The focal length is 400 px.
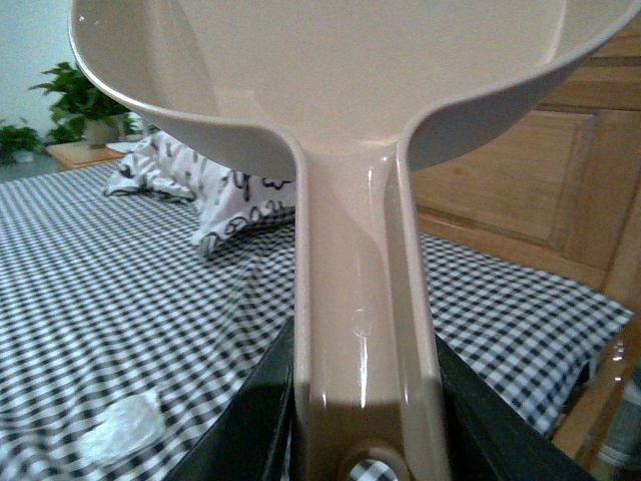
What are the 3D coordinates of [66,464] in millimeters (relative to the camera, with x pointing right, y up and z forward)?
(-219, -189, 342)

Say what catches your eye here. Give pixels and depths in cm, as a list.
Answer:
- pale pink-beige dustpan (350, 89): 18.1 cm
- trash (122, 429): 37.4 cm
- checked bedsheet (120, 290): 62.7 cm

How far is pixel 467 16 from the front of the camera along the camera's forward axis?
0.178 metres

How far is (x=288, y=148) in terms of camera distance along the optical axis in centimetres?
10.6

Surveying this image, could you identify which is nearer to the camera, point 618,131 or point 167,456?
point 167,456

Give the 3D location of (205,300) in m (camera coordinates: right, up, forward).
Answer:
(-0.169, -0.080, 0.592)

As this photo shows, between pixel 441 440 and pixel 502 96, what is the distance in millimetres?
82

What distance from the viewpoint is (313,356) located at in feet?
0.269

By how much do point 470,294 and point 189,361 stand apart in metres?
0.412

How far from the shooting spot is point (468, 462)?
0.070m

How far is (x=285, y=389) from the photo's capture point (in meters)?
0.073

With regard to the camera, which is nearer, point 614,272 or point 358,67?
point 358,67

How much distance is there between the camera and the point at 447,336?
50.5 cm

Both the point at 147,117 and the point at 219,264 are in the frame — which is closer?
the point at 147,117

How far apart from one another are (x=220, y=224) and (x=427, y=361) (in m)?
0.678

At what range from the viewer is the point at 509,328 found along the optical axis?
524 millimetres

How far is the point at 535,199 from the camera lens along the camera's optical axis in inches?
26.15

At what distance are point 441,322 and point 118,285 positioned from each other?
0.503 meters
